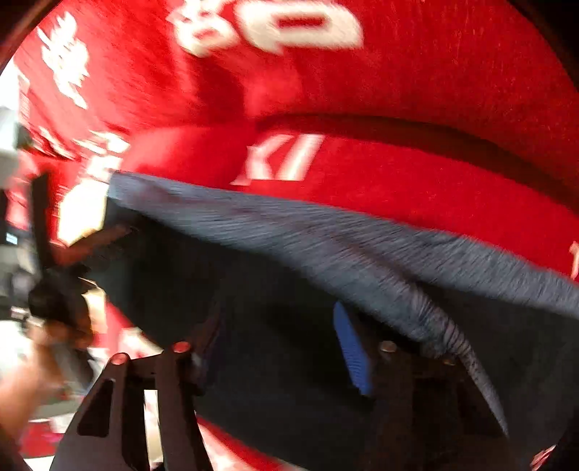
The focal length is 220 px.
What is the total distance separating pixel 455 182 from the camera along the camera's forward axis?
0.117m

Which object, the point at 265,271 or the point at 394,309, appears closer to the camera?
the point at 394,309

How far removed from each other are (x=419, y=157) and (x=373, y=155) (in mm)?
36

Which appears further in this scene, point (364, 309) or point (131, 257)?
point (131, 257)

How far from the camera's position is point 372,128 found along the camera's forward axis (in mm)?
148

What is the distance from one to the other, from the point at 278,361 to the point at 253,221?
92 millimetres

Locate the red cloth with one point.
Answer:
(398, 73)

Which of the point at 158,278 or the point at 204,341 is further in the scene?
the point at 158,278

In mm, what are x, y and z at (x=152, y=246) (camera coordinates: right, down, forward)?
(-128, 3, 186)

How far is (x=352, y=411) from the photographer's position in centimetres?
10.5

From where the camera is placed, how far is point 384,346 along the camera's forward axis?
0.072m

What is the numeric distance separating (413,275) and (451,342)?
43mm

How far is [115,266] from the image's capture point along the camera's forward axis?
201 mm

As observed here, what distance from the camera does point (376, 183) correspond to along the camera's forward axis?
144 mm

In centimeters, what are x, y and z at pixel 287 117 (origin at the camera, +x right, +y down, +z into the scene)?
(0.3, -11.6, 18.0)

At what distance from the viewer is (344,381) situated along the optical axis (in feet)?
0.367

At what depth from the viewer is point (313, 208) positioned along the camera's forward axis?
5.16 inches
